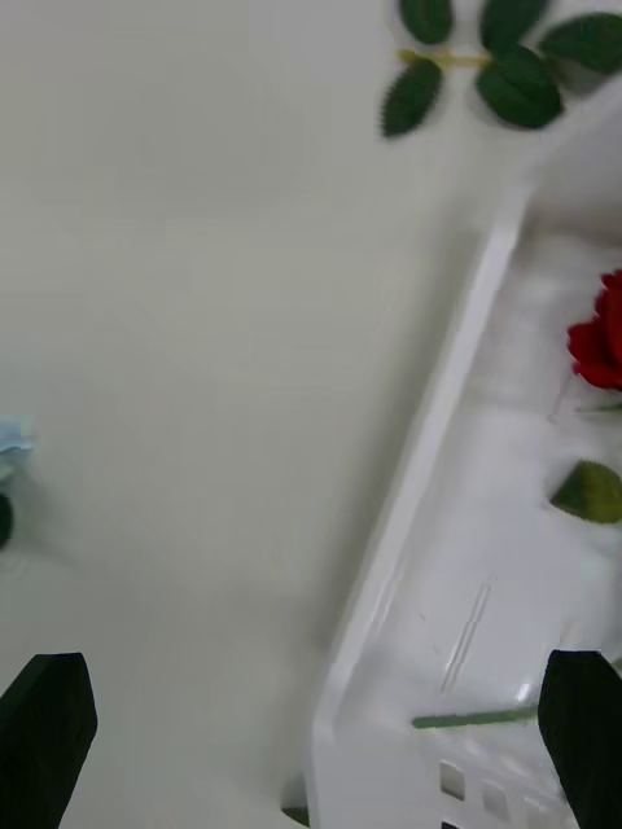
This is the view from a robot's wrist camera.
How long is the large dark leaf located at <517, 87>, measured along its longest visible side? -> ~4.7 centimetres
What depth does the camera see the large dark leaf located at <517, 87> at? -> ~28.2 centimetres
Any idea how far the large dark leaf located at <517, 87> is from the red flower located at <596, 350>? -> ~15.5 centimetres
